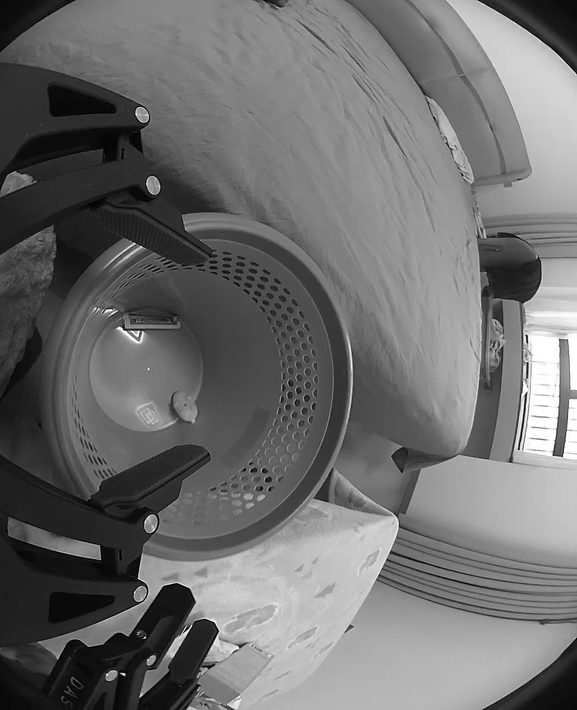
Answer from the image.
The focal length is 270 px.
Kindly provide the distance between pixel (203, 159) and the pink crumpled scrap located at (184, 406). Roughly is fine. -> 33 centimeters.
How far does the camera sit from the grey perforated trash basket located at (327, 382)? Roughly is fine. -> 28 centimeters.
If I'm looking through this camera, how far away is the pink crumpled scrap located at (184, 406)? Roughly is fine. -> 38 centimeters.
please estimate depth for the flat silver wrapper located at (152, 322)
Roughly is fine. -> 37 centimeters.
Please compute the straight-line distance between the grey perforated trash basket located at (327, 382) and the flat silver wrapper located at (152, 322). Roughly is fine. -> 26 centimeters.
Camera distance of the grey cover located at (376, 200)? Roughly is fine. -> 28 centimeters.
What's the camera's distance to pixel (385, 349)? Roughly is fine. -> 34 centimeters.
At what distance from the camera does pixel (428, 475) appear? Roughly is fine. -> 164 centimeters.
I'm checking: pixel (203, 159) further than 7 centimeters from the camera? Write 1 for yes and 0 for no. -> 1
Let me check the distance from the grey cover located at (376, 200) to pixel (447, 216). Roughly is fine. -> 51 centimeters.
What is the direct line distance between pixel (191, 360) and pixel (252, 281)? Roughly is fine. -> 21 centimeters.
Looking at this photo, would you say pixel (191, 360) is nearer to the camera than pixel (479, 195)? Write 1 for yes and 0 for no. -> 1
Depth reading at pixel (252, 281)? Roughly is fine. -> 26 centimeters.
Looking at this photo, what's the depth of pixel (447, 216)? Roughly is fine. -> 59 centimeters.
